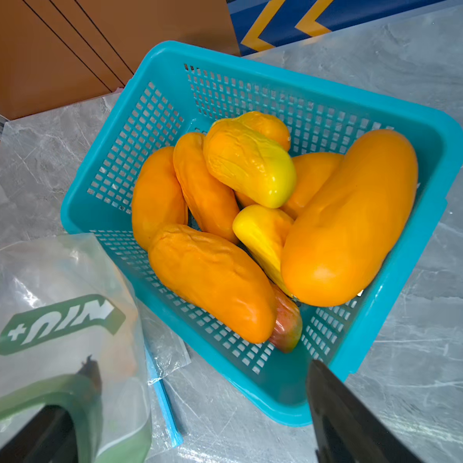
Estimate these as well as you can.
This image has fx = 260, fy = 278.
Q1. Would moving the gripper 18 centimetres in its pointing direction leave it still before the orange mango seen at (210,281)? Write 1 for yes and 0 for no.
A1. 0

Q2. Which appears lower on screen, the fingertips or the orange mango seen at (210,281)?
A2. the fingertips

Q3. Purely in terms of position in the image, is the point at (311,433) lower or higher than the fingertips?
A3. lower

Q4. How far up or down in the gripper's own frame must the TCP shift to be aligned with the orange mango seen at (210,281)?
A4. 6.5 centimetres down

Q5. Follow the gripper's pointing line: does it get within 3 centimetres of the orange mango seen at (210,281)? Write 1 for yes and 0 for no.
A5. 0

